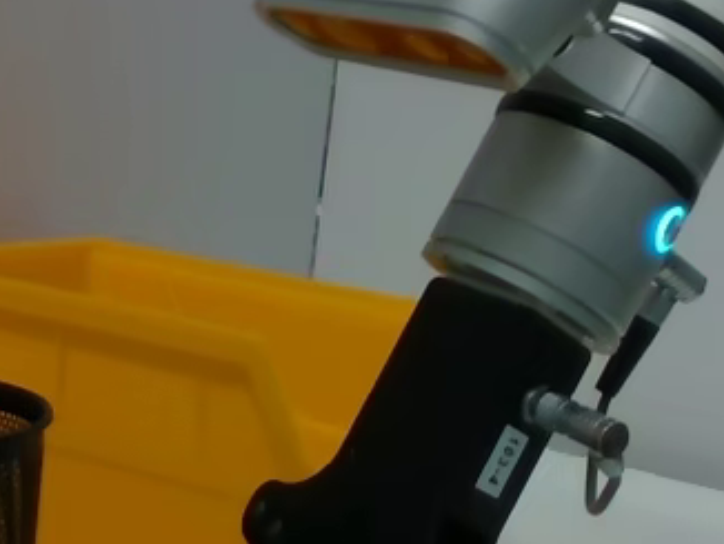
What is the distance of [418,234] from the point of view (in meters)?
0.906

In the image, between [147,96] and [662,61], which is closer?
[662,61]

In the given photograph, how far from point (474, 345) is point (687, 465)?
0.560 m

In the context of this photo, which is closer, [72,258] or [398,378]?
[398,378]

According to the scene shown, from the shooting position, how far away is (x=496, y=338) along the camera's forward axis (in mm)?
329

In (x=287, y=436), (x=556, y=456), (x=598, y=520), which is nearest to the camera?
(x=287, y=436)

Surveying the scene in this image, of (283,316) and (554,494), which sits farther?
(554,494)

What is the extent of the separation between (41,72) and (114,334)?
0.205m

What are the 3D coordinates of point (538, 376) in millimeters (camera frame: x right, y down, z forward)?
(43, 26, 329)

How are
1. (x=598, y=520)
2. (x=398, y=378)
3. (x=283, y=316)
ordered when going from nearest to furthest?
(x=398, y=378)
(x=283, y=316)
(x=598, y=520)

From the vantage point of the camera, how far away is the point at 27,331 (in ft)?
1.651

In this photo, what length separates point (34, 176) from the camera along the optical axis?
647mm

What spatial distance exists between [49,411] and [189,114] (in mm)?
394

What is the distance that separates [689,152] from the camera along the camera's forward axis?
1.123 feet

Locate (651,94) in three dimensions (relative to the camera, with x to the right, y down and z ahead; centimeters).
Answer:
(7.2, -4.4, 33.8)

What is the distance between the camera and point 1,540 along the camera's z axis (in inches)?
14.53

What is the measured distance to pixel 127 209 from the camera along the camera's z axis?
28.37 inches

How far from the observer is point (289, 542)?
0.336 metres

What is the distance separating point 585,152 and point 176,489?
0.219 m

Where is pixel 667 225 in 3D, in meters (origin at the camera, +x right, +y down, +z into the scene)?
(0.078, -0.012, 0.346)

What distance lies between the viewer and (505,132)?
1.147 feet

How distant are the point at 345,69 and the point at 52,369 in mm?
460
